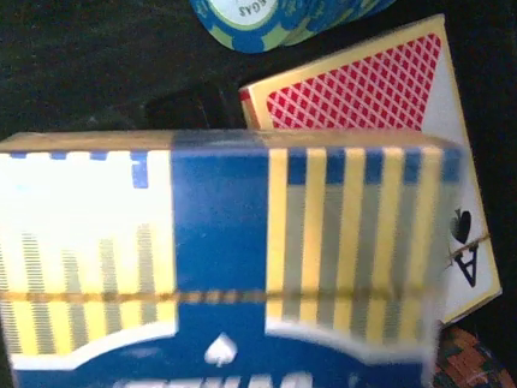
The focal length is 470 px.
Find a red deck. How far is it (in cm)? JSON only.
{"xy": [380, 99], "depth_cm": 13.0}
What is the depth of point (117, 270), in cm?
6.4
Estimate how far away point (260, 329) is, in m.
0.07
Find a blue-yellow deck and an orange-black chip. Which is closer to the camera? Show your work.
Blue-yellow deck: at (212, 339), depth ≈ 6.7 cm
Orange-black chip: at (476, 381), depth ≈ 14.3 cm
Depths: 6.7 < 14.3
Closer: blue-yellow deck
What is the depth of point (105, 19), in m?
0.11
